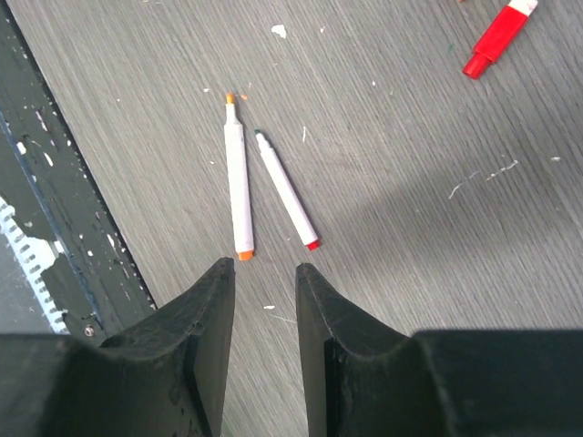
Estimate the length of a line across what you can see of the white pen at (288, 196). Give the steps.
Actual size ≈ 8.6 cm
Endpoints: (256, 129), (314, 249)
Size in pixels = √((314 − 256)² + (249 − 129)²) = 133 px
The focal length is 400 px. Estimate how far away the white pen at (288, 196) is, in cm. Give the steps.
Distance from the camera = focal length × actual size ÷ size in pixels = 400 × 8.6 ÷ 133 = 25.9 cm
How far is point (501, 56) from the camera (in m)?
0.202
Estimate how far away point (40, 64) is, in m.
0.322
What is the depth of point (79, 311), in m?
0.356
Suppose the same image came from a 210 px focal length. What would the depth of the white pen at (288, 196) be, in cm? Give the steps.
Distance from the camera = focal length × actual size ÷ size in pixels = 210 × 8.6 ÷ 133 = 13.6 cm
